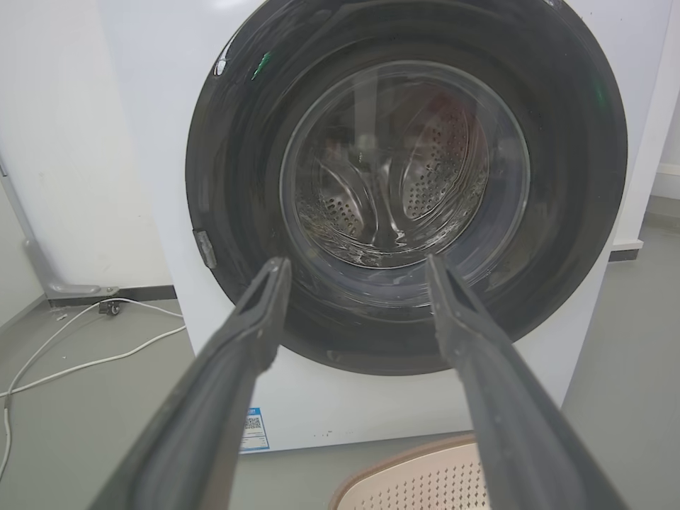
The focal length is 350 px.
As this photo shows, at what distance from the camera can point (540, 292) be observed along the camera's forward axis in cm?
43.0

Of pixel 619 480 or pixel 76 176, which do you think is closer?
pixel 619 480

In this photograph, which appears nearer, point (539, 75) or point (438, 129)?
point (539, 75)

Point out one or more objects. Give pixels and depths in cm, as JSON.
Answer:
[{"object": "perforated steel drum", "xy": [435, 191], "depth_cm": 47.0}]

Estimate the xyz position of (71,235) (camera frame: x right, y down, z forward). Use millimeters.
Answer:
(-786, -57, 1050)

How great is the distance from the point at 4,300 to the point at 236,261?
97.8 centimetres

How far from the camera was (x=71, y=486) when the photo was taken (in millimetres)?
637

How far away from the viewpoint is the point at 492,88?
1.148 ft

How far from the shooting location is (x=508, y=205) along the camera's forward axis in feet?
1.422

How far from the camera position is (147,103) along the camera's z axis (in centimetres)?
37.6

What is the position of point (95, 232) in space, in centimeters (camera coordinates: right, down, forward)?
(-71.2, -6.5, 104.6)

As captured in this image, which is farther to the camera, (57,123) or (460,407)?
(57,123)

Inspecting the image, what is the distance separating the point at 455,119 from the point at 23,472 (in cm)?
96.8

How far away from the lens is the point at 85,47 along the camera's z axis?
2.699 ft

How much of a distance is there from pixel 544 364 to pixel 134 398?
85.0 centimetres

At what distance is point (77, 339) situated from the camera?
3.335ft

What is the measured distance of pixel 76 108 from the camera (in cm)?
88.9

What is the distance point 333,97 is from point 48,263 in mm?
1148
